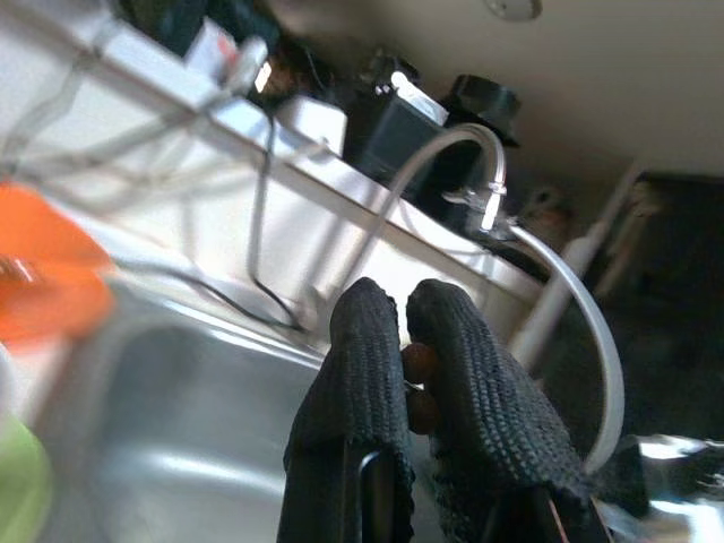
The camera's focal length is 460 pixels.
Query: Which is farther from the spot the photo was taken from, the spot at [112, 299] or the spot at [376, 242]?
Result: spot at [376, 242]
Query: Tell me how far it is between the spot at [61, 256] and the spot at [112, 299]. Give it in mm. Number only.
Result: 75
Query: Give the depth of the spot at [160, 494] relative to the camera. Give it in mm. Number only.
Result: 478
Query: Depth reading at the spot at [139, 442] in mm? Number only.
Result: 479
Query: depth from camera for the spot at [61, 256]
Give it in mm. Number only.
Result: 372
